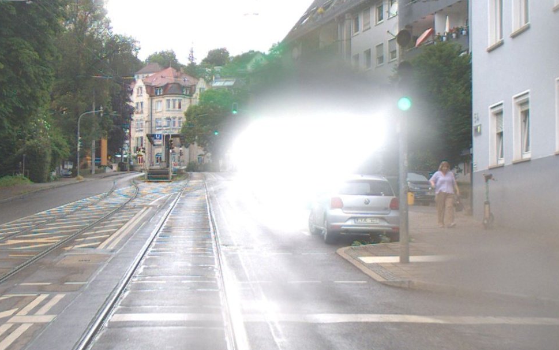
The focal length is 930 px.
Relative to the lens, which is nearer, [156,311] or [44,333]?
[44,333]

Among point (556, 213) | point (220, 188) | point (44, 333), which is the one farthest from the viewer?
point (220, 188)

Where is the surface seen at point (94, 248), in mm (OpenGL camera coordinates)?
(-4000, -1508, -19963)

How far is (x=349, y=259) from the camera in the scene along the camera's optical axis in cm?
1730

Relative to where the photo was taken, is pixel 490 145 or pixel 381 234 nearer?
pixel 381 234

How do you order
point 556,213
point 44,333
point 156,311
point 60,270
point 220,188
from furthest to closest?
point 220,188 > point 556,213 > point 60,270 > point 156,311 > point 44,333

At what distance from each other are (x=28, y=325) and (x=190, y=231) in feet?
46.8

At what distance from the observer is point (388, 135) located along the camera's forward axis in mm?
46136

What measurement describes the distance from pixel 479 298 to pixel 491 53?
12.7 m

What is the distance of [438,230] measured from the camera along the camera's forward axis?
2376 cm

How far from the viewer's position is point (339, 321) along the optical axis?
34.4 ft

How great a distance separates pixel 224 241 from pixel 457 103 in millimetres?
25431

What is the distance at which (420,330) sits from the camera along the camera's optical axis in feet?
33.3

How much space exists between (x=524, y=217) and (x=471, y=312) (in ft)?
35.7

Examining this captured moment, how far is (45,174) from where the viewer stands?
231 ft

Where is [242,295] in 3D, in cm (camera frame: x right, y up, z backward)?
(-51, -159, -1278)

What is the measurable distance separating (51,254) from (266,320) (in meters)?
9.39

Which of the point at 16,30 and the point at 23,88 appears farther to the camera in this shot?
the point at 23,88

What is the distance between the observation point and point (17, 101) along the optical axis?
5735cm

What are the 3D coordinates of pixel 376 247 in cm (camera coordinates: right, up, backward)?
(199, -143, -1936)

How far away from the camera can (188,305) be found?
1172 cm

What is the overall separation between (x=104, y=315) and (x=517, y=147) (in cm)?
1414

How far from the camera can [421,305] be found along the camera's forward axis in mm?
11938
